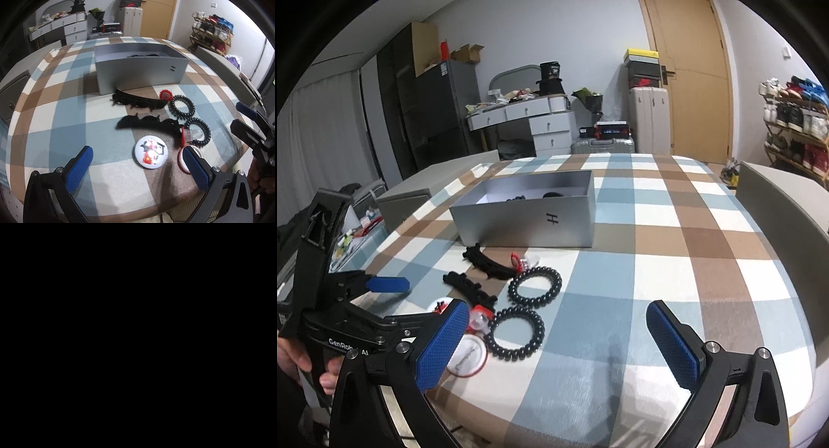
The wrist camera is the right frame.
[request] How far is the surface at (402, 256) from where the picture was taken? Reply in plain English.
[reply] 12 inches.
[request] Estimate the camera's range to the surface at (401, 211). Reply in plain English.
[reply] Close to 22 inches.
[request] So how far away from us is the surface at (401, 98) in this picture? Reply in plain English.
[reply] It's about 62 inches away.
